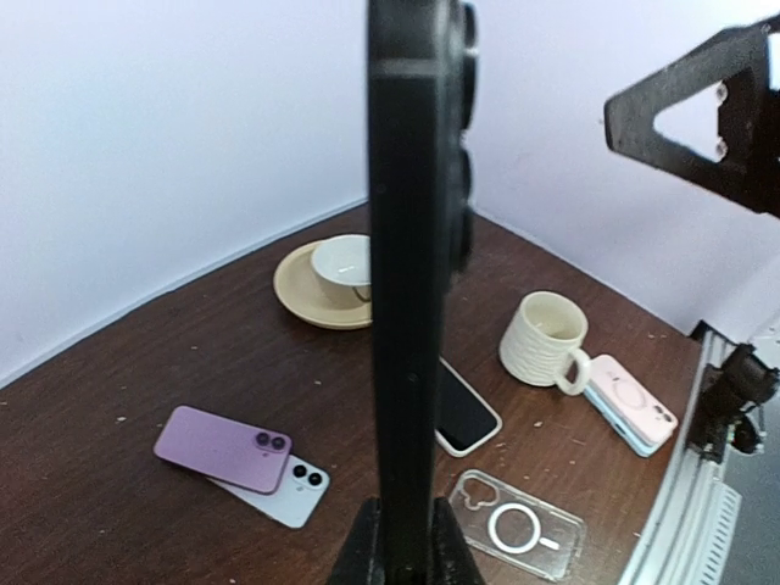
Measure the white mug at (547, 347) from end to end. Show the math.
Real span ≈ 12.2 cm
Edge pixels: (538, 385), (561, 295)
Apparent span = √((561 − 538)² + (385 − 295)²) = 93 px
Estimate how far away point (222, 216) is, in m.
0.62
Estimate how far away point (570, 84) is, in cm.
63.4
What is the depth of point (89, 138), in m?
0.39
